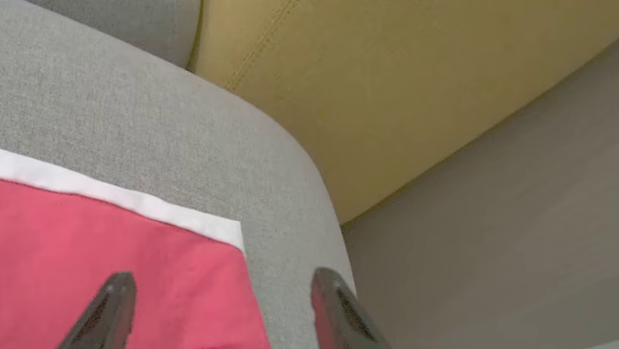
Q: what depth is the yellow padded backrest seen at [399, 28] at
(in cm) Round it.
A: About 41 cm.
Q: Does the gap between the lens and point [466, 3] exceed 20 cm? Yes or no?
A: Yes.
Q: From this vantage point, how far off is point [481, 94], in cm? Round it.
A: About 48 cm.
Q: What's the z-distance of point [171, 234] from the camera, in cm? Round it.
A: About 22 cm.
